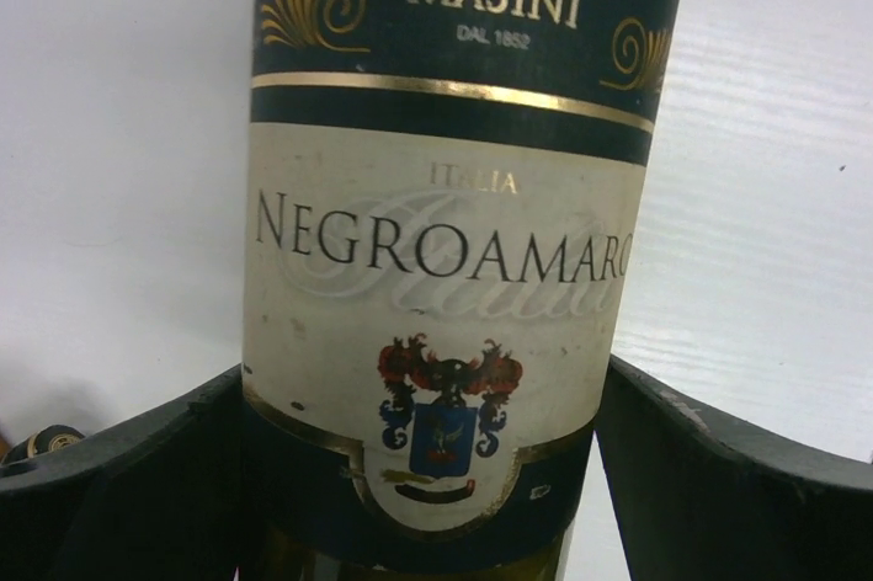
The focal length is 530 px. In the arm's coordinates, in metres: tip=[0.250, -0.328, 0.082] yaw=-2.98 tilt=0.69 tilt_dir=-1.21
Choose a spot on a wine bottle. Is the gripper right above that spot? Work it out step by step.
Wine bottle: pixel (454, 113)
Where the gripper would land: (433, 363)
Gap right in the picture ≈ 0.015 m
Gap up in the picture ≈ 0.059 m
Picture right, in the arm's axes = (cos(yaw), sin(yaw)) = (cos(-2.98), sin(-2.98)) = (-0.987, -0.161)
Picture up, in the arm's axes = (-sin(yaw), cos(yaw)) = (0.161, -0.987)
Move = gap right × picture right + gap up × picture up = 0.015 × (-0.987, -0.161) + 0.059 × (0.161, -0.987) = (-0.005, -0.061) m
New position = tip + move = (0.250, -0.328) + (-0.005, -0.061) = (0.245, -0.389) m
Length of the move = √((-0.005)² + (-0.061)²) = 0.061 m
Lined up (within 0.02 m)? 0.061 ≥ 0.02, so no
